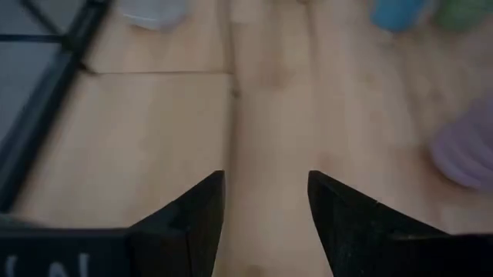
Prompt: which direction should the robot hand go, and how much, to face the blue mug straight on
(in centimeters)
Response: 23.0 to the right / 11.5 up

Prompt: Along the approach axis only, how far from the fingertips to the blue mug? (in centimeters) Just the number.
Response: 35.4

